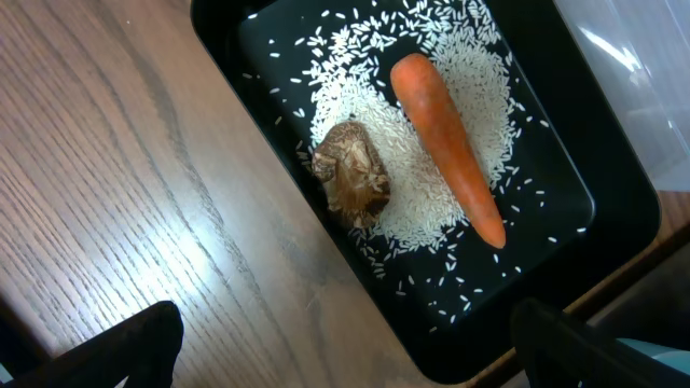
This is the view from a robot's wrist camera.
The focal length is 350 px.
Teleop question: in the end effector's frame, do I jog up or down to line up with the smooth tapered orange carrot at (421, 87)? up
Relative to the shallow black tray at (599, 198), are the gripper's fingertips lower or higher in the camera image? Lower
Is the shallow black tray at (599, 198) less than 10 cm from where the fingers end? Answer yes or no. No
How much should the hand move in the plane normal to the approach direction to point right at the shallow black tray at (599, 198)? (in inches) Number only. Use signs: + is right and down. [7.2, 1.7]
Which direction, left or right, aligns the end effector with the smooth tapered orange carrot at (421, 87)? right
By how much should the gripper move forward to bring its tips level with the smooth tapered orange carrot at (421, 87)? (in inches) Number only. 5.7
